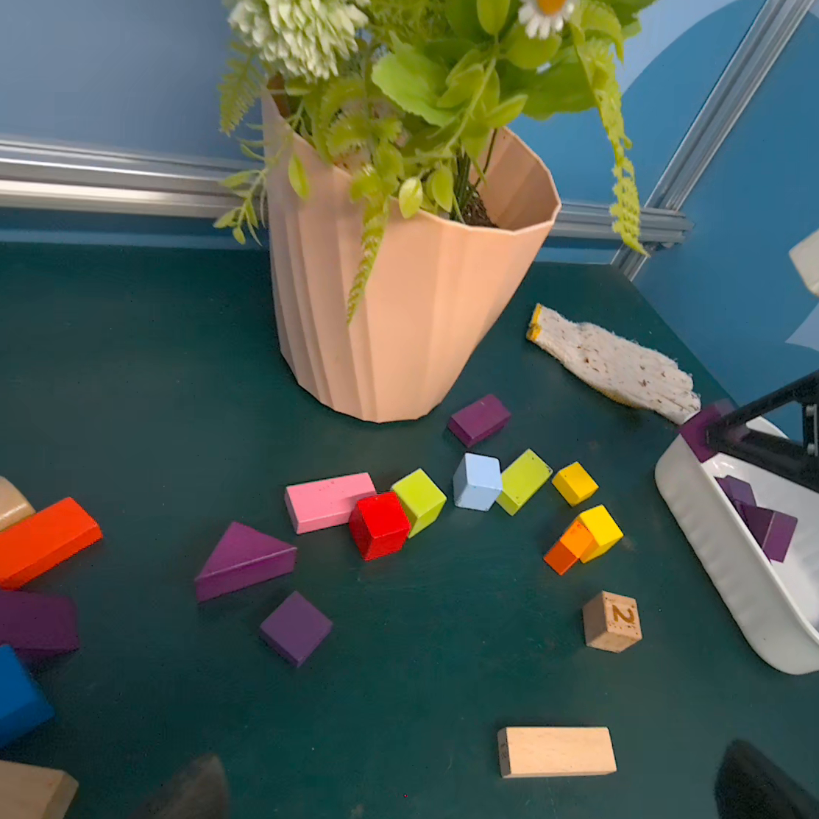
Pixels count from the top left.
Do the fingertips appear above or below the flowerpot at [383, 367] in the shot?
below
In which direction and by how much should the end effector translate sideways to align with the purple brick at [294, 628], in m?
0.099 metres left
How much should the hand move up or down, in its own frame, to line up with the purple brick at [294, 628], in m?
0.112 metres down
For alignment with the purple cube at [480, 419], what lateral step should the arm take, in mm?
11 millimetres right
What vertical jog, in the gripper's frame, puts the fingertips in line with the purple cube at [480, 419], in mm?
66 millimetres down
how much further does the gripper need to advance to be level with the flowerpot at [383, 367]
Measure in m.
around 0.286 metres
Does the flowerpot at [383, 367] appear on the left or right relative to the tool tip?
left
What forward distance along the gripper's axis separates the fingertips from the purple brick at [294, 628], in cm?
around 15.5 centimetres
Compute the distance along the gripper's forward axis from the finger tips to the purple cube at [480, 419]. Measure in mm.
around 347 millimetres
